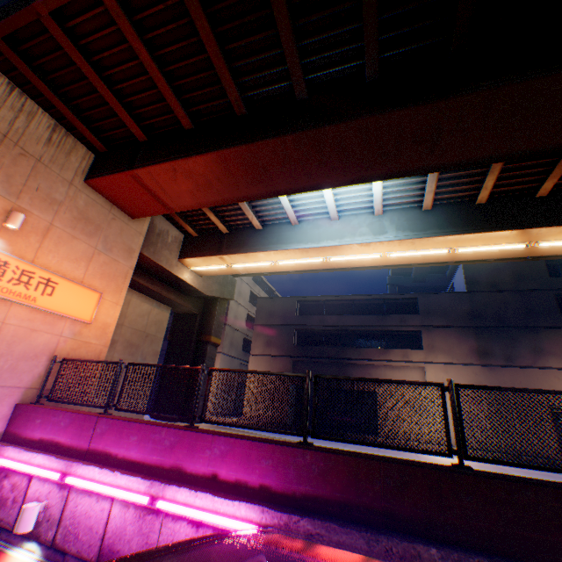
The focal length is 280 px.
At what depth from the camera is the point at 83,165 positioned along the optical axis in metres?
9.33

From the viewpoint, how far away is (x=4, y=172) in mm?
7328

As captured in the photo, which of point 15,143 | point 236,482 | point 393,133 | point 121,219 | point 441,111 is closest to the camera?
point 236,482

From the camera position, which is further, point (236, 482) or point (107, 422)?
point (107, 422)

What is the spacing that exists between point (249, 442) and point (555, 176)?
462 inches

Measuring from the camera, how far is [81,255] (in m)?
9.12

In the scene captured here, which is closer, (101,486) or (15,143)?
(101,486)

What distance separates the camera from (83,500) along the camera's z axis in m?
5.63

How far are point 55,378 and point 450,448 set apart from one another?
396 inches

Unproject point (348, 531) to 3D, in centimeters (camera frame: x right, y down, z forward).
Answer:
(96, 357, 400)

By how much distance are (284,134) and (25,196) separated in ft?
23.9

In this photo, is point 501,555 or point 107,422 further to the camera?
point 107,422

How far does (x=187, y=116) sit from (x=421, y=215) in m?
8.84

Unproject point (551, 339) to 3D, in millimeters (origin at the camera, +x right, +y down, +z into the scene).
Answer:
(20030, 4332, 20844)

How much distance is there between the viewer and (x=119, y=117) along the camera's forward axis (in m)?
8.72

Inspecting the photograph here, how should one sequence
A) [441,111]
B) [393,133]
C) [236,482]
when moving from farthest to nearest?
1. [393,133]
2. [441,111]
3. [236,482]

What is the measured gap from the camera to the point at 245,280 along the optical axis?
34.7 metres

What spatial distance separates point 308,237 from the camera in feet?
39.7

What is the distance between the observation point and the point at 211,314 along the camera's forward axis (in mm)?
17875

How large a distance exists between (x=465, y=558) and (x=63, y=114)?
13.9 meters

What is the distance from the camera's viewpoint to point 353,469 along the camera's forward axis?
14.6 ft

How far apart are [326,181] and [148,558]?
8277mm

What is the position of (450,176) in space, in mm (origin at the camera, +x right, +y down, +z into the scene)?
(5891, -3608, 9742)
